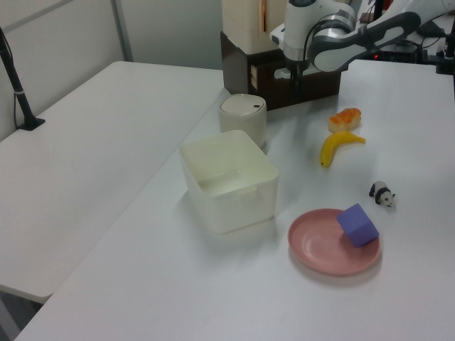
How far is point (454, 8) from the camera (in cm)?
90.4
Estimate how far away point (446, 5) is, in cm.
89.5
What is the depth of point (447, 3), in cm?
89.2
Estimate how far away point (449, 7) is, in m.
0.900
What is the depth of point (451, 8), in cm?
90.3
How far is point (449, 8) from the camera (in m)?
0.906
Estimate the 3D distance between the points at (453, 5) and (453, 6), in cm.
0.6
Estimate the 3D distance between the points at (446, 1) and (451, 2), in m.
0.009
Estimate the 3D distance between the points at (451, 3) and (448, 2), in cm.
0.6
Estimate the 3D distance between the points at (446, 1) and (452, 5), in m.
0.017
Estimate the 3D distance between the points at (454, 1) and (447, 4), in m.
0.014
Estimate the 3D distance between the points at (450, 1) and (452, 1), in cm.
0.4
